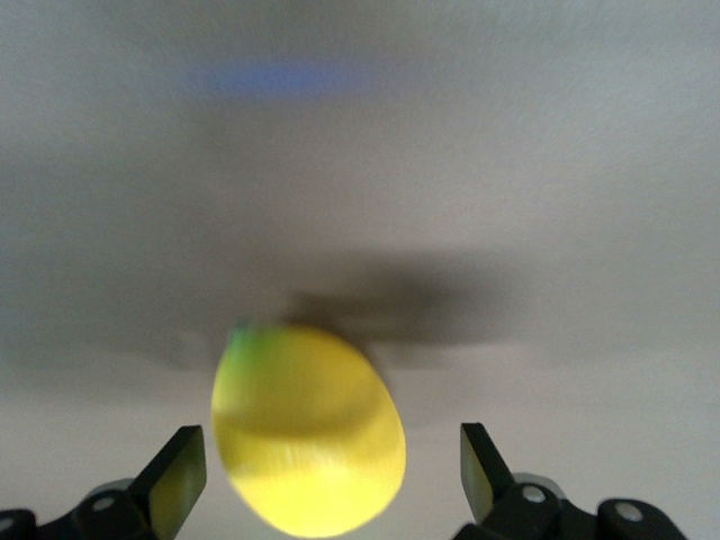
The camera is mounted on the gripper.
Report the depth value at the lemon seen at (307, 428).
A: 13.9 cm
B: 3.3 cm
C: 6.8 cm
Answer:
A: 13.9 cm
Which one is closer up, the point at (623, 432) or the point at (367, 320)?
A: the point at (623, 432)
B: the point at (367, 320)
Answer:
B: the point at (367, 320)
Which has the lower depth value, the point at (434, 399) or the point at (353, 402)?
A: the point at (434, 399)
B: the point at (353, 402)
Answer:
B: the point at (353, 402)
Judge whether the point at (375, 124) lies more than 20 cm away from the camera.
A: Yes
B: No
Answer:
B: No
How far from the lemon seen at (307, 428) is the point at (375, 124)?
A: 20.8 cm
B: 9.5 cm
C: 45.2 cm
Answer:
B: 9.5 cm
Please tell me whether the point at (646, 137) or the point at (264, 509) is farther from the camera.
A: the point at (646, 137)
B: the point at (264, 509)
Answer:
B: the point at (264, 509)
